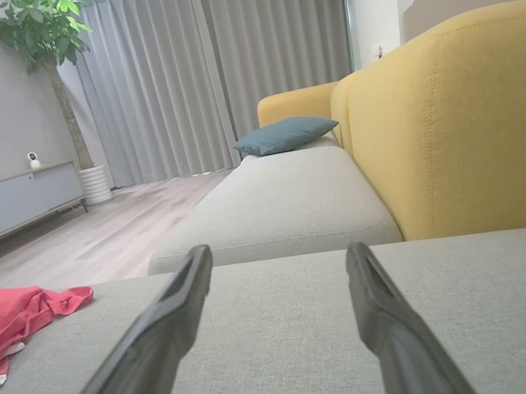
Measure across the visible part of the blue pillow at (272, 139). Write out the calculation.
True span ≈ 51.0 cm
Edges: (242, 151), (329, 119)
Apparent span = √((329 − 242)² + (151 − 119)²) = 93 px
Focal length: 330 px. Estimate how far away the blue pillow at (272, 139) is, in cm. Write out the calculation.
Distance = focal length × true span ÷ apparent span = 330 × 51.0 ÷ 93 = 181.0 cm
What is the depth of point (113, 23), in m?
3.583
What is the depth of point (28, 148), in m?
2.977
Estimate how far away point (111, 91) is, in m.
3.819
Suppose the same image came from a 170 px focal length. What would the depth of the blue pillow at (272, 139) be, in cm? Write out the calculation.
Distance = focal length × true span ÷ apparent span = 170 × 51.0 ÷ 93 = 93.2 cm
